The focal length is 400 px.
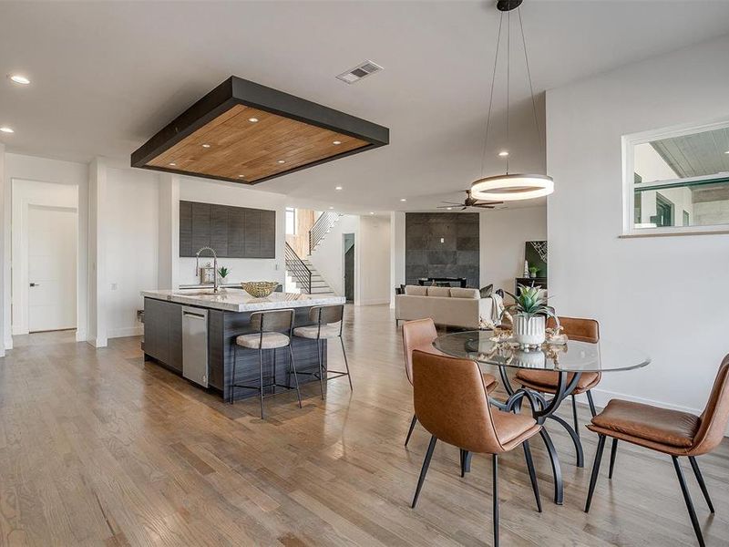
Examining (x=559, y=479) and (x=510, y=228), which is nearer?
(x=559, y=479)

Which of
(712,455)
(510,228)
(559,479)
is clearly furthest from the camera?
(510,228)

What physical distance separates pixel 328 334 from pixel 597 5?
3207mm

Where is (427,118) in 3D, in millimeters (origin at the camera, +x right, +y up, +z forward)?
(709, 1755, 4500)

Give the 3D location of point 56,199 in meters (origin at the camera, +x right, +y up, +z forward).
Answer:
(-5.71, 1.38, 7.15)

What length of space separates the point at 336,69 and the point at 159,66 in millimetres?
1448

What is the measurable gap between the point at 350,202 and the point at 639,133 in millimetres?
7470

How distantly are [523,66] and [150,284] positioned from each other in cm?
680

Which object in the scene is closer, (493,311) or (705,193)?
(705,193)

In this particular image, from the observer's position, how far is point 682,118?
10.3 feet

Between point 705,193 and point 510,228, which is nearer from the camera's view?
point 705,193

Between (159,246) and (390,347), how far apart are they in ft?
15.2

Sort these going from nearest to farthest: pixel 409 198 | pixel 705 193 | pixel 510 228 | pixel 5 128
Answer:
1. pixel 705 193
2. pixel 5 128
3. pixel 409 198
4. pixel 510 228

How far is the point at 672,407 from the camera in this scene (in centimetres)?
318

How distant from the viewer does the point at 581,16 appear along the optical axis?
2681mm

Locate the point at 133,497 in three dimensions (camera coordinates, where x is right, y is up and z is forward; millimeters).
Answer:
(-1245, -1204, 2087)

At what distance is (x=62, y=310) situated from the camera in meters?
7.56

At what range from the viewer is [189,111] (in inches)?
147

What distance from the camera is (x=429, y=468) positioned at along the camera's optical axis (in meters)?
2.50

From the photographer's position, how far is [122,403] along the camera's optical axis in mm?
3517

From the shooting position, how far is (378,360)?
17.4 feet

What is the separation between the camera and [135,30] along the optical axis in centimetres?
272

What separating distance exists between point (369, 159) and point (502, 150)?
77.9 inches
